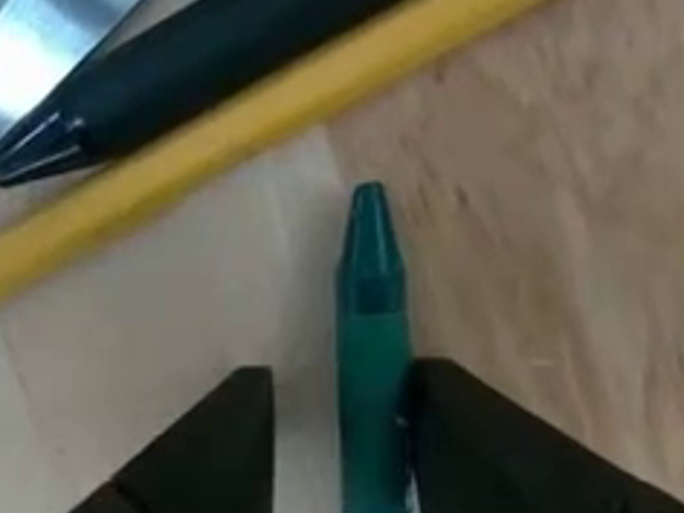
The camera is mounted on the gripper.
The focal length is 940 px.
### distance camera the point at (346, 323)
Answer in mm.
Somewhere near 87 mm.

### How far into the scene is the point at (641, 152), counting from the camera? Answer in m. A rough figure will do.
The camera is 0.09 m from the point at (641, 152).

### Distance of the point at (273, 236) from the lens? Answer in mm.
I'd say 87 mm.

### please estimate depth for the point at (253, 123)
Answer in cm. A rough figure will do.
Roughly 8 cm from the viewpoint.

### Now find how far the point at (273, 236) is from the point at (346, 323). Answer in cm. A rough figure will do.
About 1 cm.

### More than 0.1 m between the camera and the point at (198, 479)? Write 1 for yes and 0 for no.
0

